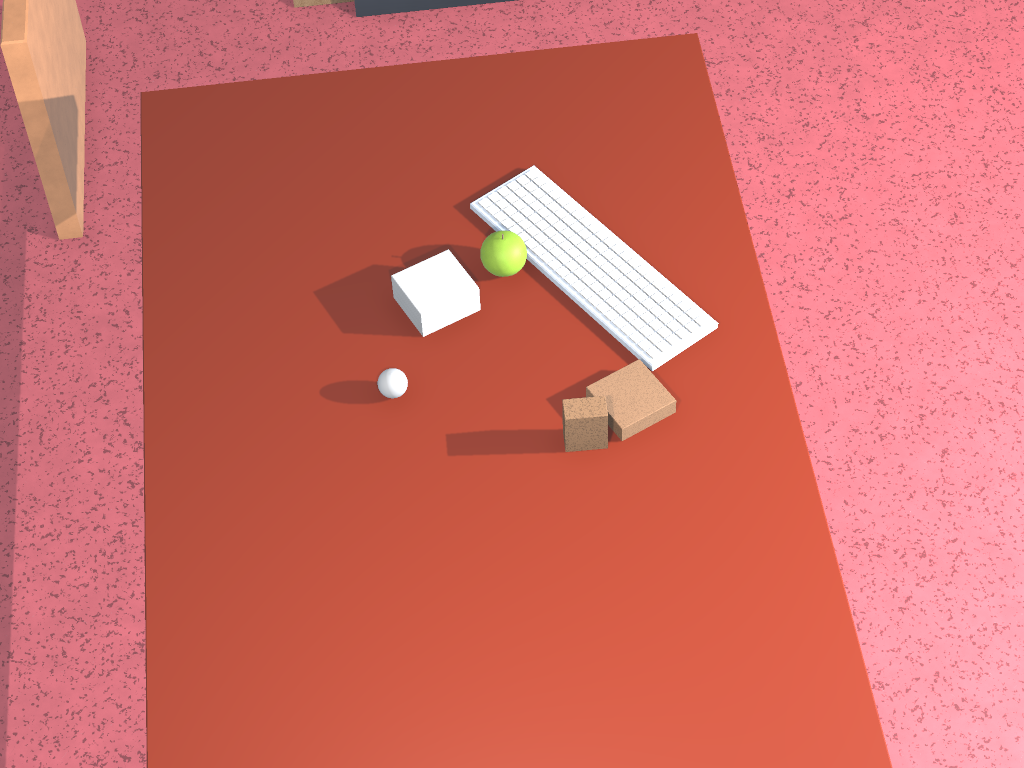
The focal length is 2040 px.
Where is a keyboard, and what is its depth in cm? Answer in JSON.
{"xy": [596, 268], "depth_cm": 310.3}
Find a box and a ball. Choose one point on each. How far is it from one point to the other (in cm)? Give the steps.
Box: at (585, 423), depth ≈ 285.5 cm
Ball: at (392, 383), depth ≈ 294.3 cm
Difference in the image plane ≈ 28.1 cm
Depth difference = 294.3 − 285.5 = 8.8 cm
Distance = √(difference in the image plane² + depth difference²) = √(28.1² + 8.8²) = 29.4 cm
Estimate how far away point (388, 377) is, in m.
2.946
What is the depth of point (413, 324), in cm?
306.3
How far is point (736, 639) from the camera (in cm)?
270.2
